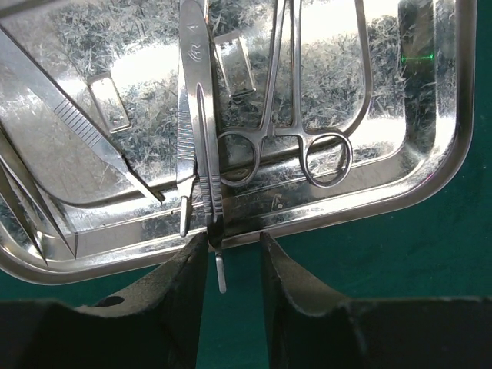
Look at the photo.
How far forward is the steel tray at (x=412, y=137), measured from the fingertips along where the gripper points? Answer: Estimated 3.3 centimeters.
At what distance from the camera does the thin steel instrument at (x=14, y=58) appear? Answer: Estimated at 13.4 centimeters.
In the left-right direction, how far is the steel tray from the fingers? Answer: 8.7 centimeters to the right, approximately.
